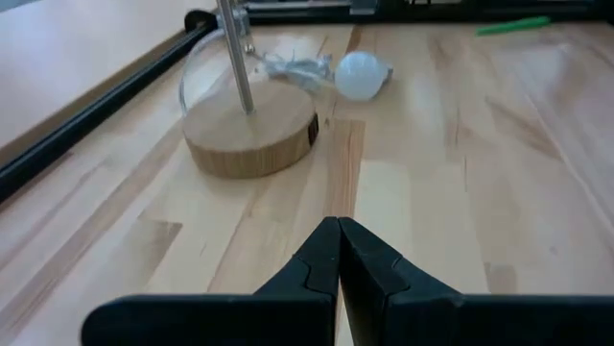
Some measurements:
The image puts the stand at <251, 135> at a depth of 11.7 inches.
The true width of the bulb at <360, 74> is 2.3 inches.
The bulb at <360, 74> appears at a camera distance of 14.5 inches.
